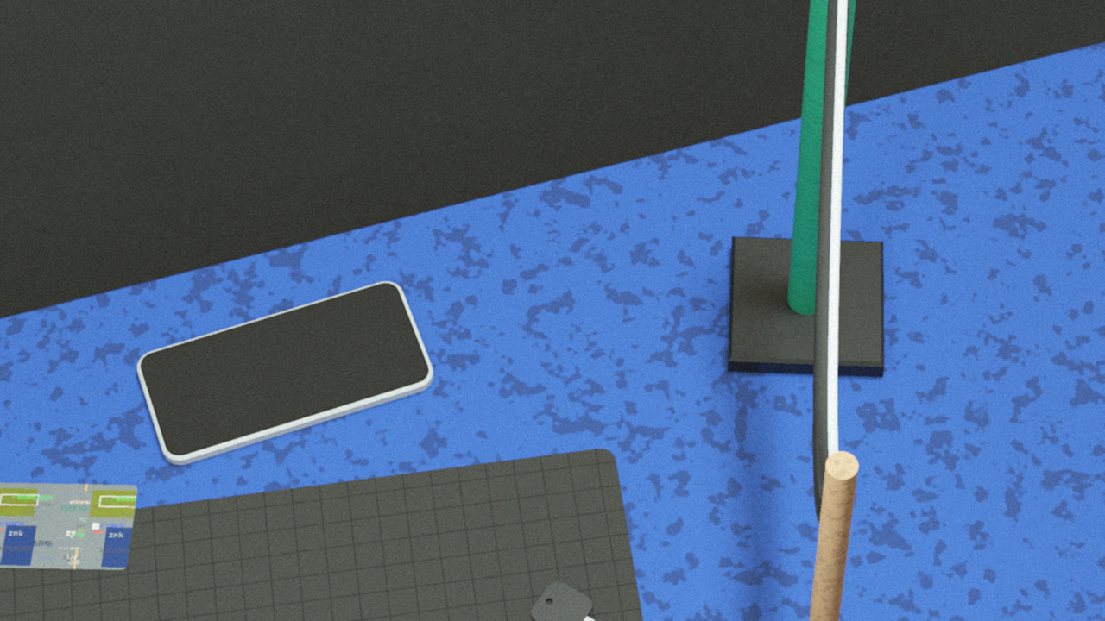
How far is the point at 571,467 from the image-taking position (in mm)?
1552

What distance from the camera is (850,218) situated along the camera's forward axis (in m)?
1.64

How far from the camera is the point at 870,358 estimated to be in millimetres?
1571

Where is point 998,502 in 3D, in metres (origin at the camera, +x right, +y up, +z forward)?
(0.248, -0.107, 1.533)

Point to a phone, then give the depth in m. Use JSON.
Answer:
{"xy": [284, 373], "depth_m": 1.584}

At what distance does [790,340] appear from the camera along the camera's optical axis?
62.16 inches

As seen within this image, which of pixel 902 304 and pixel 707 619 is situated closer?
pixel 707 619

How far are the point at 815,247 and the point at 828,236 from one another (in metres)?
0.21

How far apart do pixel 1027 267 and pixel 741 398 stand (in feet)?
0.63

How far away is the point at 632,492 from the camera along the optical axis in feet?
5.06

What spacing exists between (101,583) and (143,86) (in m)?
0.46

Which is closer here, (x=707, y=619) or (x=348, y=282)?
(x=707, y=619)

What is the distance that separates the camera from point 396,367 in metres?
1.58

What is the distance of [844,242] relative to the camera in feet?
5.30

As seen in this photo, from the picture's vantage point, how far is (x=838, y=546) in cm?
116.3

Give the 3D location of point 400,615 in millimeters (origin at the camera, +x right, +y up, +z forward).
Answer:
(-83, -166, 1504)

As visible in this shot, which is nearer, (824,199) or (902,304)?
(824,199)

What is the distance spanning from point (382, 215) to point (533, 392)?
50.3 cm
